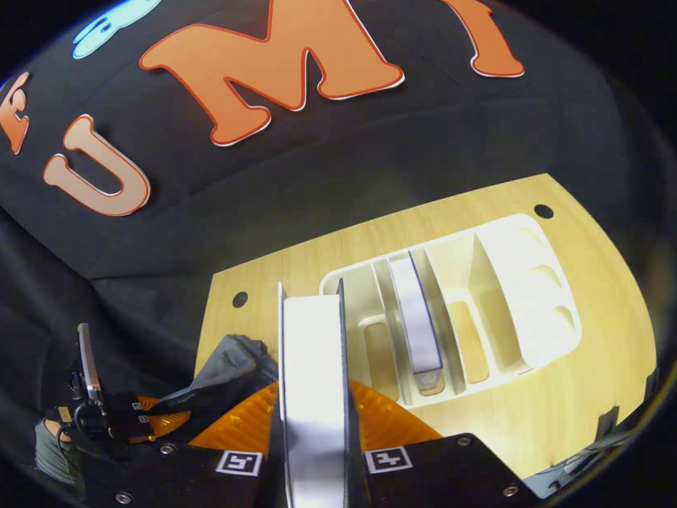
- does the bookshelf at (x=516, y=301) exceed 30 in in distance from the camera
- no
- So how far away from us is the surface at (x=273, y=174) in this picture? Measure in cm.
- 51.5 cm
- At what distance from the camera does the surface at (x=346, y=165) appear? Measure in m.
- 0.522 m
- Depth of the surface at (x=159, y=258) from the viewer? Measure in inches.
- 26.9 in
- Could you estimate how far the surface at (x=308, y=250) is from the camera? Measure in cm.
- 71.3 cm
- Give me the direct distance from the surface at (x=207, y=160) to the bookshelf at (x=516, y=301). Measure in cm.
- 59.7 cm
